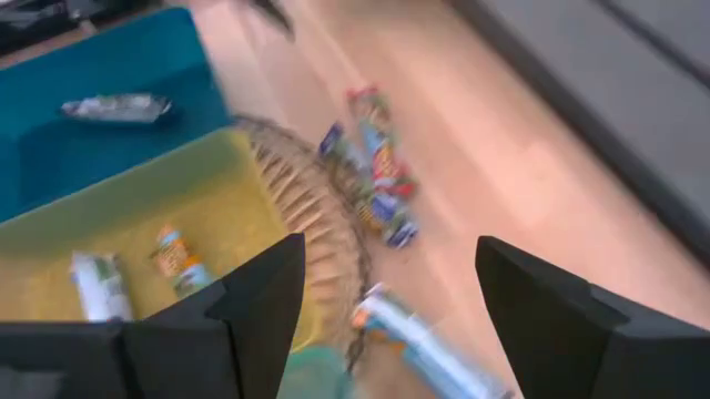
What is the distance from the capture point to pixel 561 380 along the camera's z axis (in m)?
0.069

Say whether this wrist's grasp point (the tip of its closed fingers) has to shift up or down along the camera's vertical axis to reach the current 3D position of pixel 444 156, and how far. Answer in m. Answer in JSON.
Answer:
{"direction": "up", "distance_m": 0.061}

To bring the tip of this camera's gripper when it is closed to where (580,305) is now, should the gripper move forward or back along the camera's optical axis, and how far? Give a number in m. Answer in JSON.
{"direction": "back", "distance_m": 0.044}

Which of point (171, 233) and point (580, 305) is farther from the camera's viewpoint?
point (171, 233)

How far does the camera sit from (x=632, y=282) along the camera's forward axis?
300 mm

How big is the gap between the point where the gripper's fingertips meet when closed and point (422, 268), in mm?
216

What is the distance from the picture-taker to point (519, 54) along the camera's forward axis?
1.264 feet

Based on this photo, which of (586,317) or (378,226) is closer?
(586,317)

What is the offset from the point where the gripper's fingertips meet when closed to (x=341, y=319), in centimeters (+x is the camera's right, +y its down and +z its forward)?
(-2.2, 8.2, 18.9)

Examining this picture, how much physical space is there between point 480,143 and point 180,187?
0.965 ft

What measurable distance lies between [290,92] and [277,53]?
2.50 inches

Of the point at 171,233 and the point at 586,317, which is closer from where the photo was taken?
the point at 586,317

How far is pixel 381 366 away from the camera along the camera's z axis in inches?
11.23

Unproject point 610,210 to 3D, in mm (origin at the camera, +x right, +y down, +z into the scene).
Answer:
(235, 10, 326)

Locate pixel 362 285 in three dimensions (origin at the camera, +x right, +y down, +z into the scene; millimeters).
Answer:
(7, 74, 306)

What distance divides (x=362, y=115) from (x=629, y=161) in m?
0.255

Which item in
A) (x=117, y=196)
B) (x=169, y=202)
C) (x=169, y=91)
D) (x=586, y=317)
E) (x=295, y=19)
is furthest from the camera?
(x=295, y=19)

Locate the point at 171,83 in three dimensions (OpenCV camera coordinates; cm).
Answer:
(-21.3, -13.4, 41.5)

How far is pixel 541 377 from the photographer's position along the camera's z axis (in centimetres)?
7.5

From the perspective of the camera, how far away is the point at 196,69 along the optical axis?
1.381 ft

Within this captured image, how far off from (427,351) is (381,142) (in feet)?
0.618

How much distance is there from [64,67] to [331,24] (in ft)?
0.964

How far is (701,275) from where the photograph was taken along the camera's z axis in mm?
298

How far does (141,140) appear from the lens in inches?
15.22

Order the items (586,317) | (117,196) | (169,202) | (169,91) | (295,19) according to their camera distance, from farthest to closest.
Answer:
(295,19), (169,91), (169,202), (117,196), (586,317)

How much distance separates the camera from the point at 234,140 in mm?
304

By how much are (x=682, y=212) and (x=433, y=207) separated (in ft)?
0.700
